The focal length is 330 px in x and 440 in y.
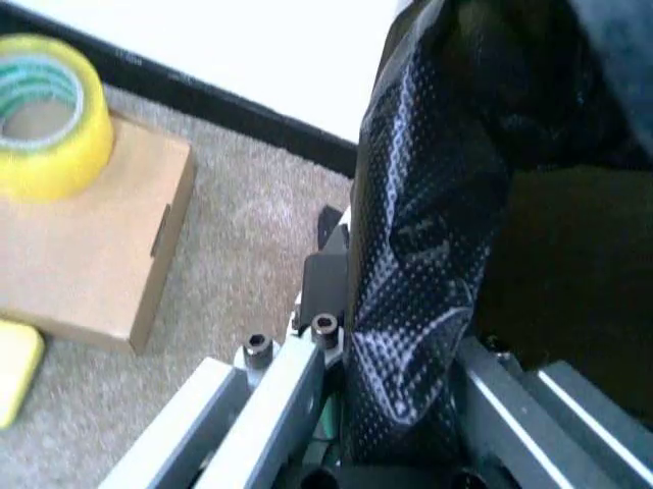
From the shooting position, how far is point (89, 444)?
0.303 m

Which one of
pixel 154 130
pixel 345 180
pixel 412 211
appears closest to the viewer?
pixel 412 211

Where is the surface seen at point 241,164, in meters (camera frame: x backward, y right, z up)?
(-0.470, -0.118, 0.087)

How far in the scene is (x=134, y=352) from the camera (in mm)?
330

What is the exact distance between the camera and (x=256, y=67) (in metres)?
0.408

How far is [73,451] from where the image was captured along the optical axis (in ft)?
0.975

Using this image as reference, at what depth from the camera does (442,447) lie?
79mm

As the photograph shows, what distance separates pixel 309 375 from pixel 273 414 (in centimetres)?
1.5

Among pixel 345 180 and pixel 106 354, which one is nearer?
pixel 106 354

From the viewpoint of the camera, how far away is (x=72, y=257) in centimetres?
30.5

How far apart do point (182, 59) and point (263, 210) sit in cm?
17.5

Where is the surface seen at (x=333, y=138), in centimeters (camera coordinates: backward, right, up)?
(-47.2, 1.3, 11.5)

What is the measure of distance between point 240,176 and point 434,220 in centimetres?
41.8

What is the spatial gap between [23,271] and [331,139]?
0.355m

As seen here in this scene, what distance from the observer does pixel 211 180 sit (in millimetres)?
448

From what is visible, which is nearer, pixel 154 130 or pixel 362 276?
pixel 362 276

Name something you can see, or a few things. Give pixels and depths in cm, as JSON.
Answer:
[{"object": "garbage bag", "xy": [429, 223], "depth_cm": 7.7}]

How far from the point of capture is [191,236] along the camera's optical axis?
1.349 feet
